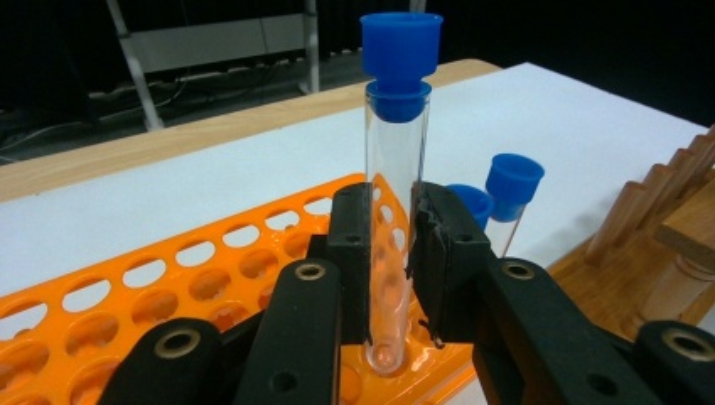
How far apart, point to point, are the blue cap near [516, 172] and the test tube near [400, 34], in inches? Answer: My estimate is 2.9 in.
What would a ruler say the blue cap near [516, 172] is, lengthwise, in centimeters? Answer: That's around 2.2 cm.
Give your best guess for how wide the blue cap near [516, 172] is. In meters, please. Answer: 0.014 m
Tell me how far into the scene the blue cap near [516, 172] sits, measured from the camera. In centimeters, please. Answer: Close to 11.5 cm.
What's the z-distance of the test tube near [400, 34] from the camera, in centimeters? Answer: About 5.7 cm.
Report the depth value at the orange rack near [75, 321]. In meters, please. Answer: I'd estimate 0.143 m.
